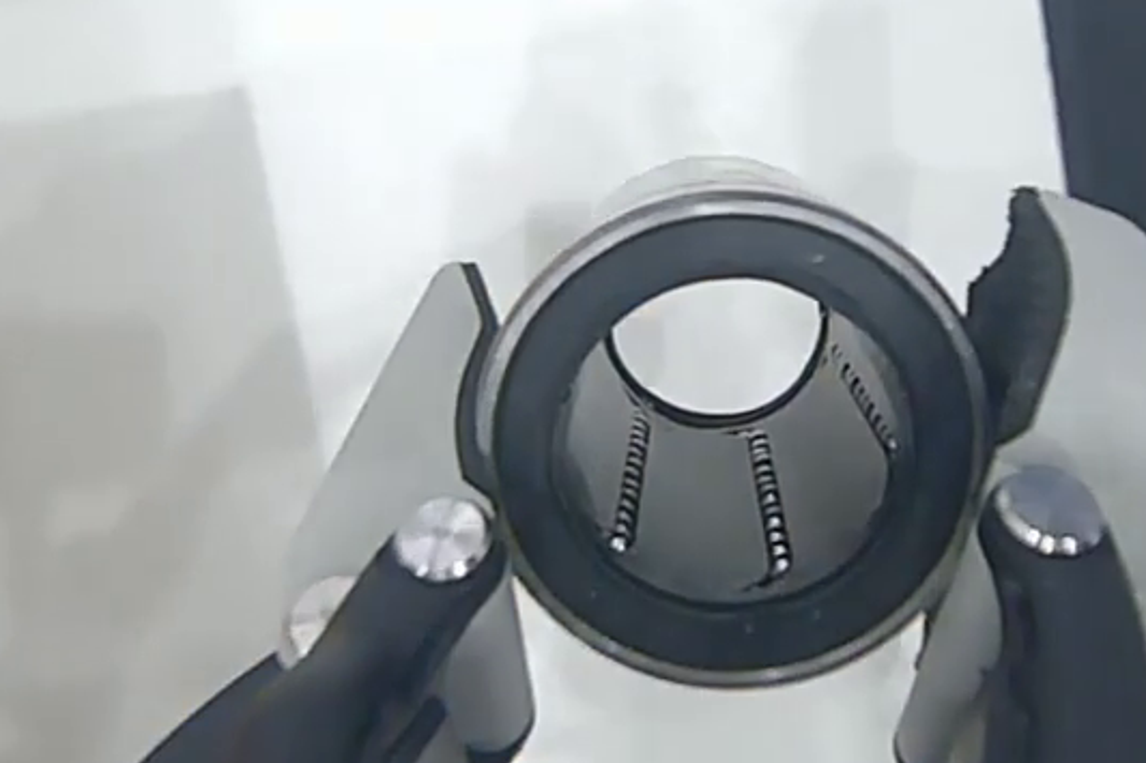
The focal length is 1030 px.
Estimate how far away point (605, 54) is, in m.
0.221
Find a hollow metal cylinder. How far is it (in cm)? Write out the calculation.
Location: (753, 598)
Edges: (605, 649), (861, 221)
Apparent span = √((861 − 605)² + (649 − 221)²) = 499 px
Physical span ≈ 5.2 cm
Depth = focal length × physical span / apparent span = 1030 × 5.2 / 499 = 10.7 cm
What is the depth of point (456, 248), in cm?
22.3
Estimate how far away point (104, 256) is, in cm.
21.8
